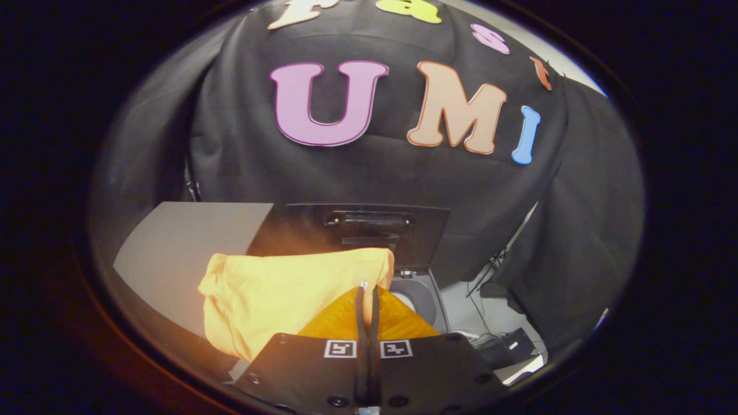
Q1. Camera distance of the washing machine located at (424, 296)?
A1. 17.7 in, roughly.

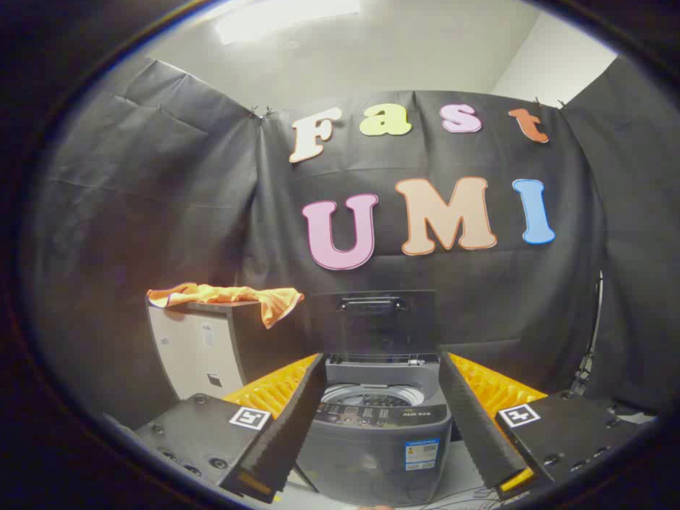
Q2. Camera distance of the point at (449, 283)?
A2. 29.2 in, roughly.

